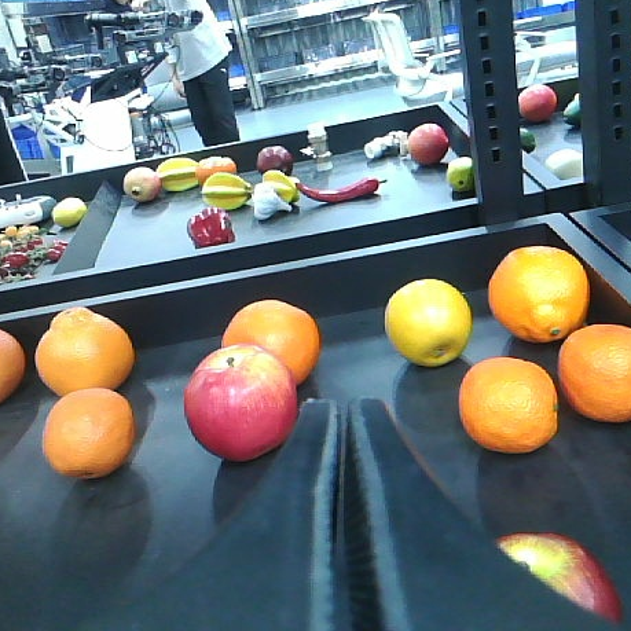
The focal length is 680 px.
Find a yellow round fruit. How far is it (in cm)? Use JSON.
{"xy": [428, 322], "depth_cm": 64.5}
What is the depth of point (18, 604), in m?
0.492
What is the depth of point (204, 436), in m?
0.564
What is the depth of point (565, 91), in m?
1.475
